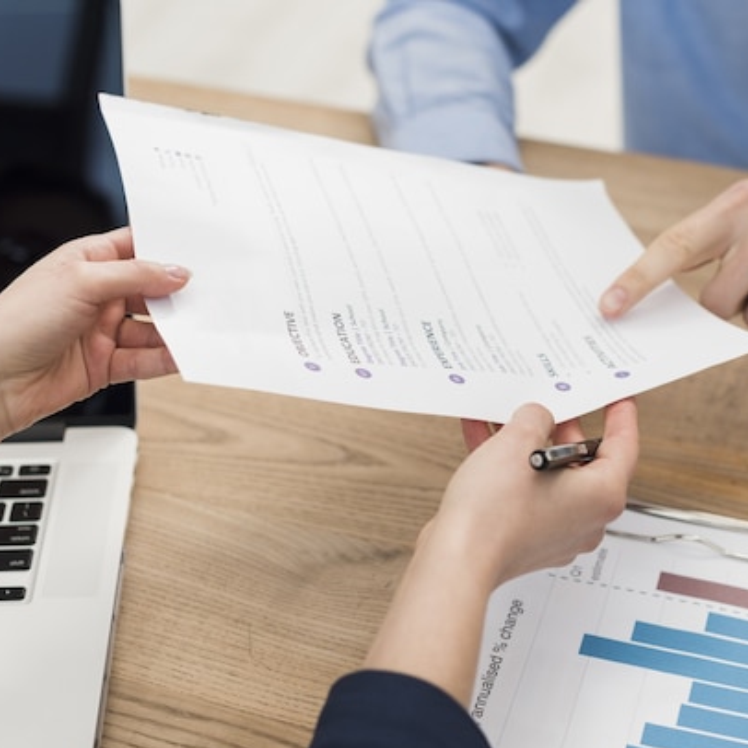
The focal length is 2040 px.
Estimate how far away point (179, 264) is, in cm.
90.8
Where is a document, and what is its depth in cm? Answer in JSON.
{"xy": [395, 271], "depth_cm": 96.6}
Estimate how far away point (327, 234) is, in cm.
96.8
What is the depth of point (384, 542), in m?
0.99
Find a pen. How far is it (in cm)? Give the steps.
Pixel: (564, 455)
Edges: (527, 461), (599, 444)
Size in the image = √((599 - 527)² + (461 - 444)²) = 74 px
Actual size ≈ 3.2 cm
Depth = focal length × actual size / size in the image = 2040 × 3.2 / 74 = 88.2 cm
